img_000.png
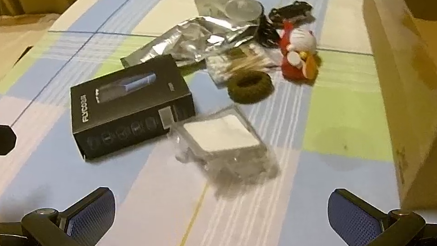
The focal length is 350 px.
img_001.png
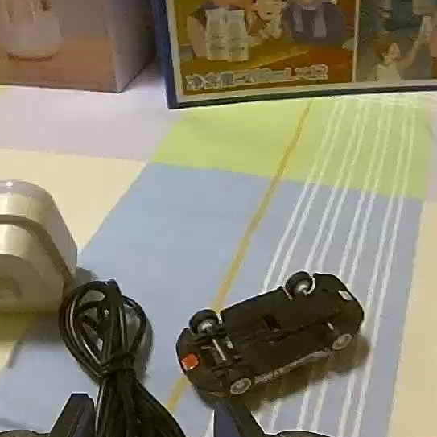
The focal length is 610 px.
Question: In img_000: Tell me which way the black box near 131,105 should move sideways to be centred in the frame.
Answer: Right.

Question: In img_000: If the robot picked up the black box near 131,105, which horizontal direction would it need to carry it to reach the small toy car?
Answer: Right.

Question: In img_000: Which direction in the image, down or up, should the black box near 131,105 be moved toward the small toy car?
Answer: Up.

